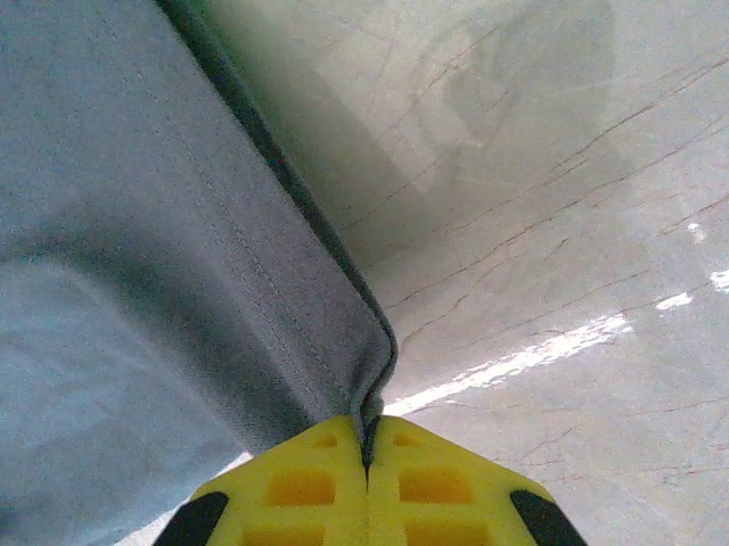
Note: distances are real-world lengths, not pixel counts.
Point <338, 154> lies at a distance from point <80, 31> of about 8.2 cm.
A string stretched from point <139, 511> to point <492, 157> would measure 21.4 cm.
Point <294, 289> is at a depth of 12.1 cm.
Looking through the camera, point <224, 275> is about 13.6 cm away.
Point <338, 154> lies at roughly 11.8 cm from the camera.
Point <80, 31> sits 12.5 cm from the camera.
